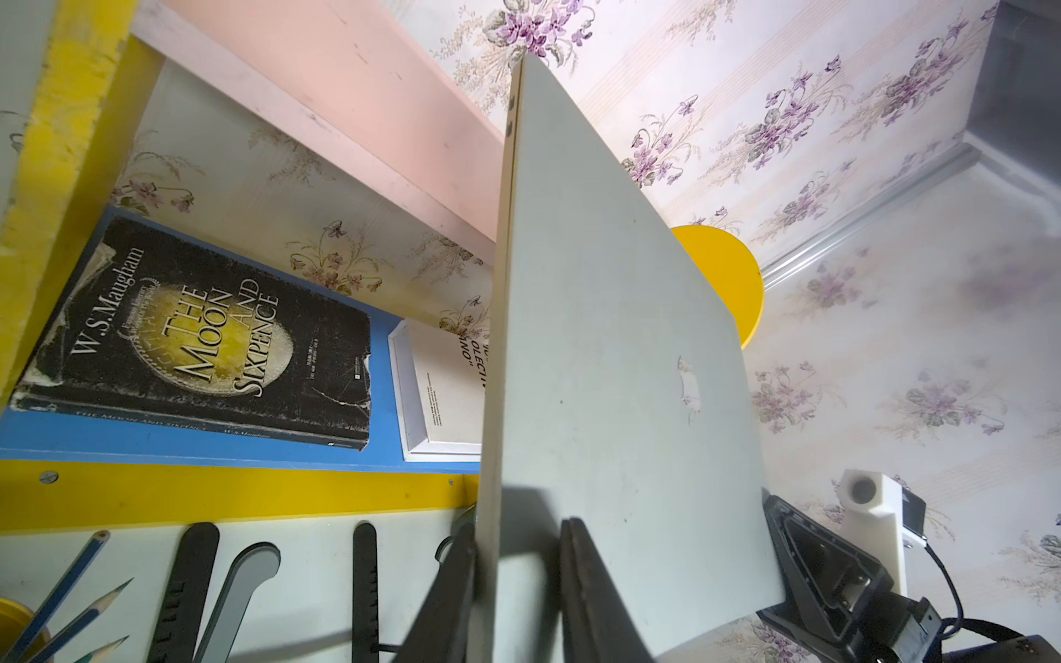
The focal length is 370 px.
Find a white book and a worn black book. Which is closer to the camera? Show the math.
White book: at (436, 360), depth ≈ 45.9 cm
Worn black book: at (182, 337), depth ≈ 28.4 cm
Depths: 28.4 < 45.9
Closer: worn black book
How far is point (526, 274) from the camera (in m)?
0.110
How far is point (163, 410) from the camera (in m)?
0.255
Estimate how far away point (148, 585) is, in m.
0.316
